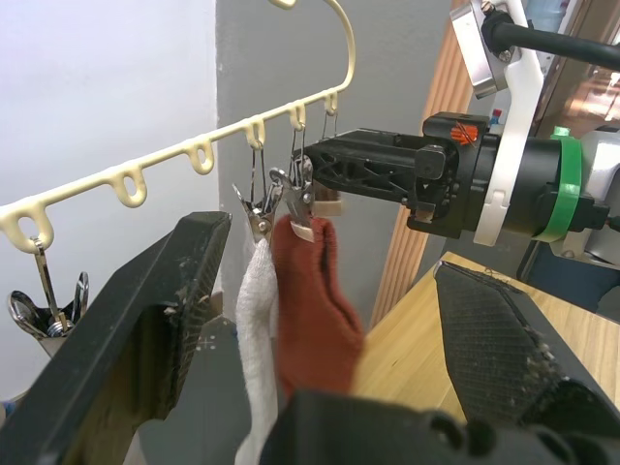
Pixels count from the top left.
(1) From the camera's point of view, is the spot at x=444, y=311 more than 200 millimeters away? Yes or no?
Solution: no
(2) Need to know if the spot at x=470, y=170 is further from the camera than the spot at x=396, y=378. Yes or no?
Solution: no
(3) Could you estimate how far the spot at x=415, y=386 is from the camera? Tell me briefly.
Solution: Its depth is about 355 millimeters.
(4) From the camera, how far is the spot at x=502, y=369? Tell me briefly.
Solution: Close to 71 millimeters.
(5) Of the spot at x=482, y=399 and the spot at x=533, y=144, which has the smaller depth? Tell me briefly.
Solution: Looks like the spot at x=482, y=399.
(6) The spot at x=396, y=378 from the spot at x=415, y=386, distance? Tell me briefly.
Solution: Approximately 19 millimeters.
